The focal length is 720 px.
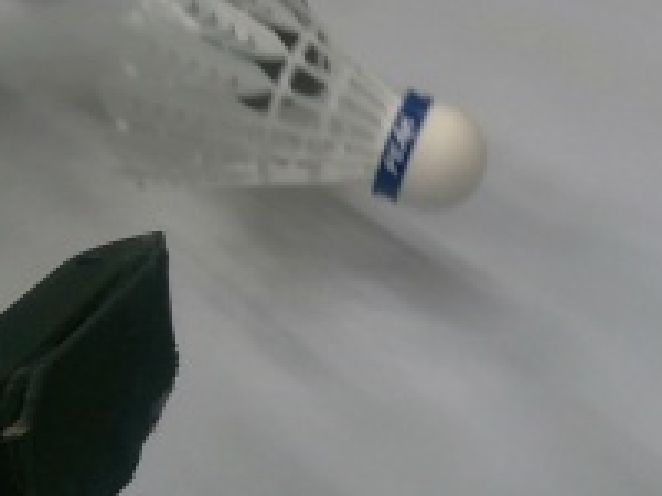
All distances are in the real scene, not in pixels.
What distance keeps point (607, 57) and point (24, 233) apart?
265 mm

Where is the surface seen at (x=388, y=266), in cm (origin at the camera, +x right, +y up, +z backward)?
(1.9, -0.6, -22.7)

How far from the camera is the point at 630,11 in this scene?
0.377 meters

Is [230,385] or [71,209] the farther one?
[71,209]

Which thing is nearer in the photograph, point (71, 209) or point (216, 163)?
point (216, 163)

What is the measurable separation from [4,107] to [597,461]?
26.0 cm

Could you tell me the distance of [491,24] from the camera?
0.364m

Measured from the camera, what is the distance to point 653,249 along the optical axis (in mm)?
229

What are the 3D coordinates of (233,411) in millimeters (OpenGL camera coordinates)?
(-24, -42, -187)

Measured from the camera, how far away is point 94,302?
7.5 cm

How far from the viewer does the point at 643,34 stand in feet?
1.165

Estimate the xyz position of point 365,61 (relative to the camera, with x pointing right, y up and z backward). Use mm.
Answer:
(17, 87, -332)

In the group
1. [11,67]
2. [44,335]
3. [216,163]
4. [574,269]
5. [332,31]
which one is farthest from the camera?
[332,31]

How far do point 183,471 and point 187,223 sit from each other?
9.4 centimetres

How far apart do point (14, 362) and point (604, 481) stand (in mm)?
145

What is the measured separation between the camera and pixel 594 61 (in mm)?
332

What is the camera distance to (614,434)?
6.94 inches

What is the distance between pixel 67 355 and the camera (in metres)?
0.069

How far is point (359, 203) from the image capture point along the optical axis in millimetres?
252

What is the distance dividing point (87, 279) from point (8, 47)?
307mm

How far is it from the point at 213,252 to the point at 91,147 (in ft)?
0.266

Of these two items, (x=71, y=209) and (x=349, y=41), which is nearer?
(x=71, y=209)

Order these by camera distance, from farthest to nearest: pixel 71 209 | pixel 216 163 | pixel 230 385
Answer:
pixel 71 209 → pixel 230 385 → pixel 216 163
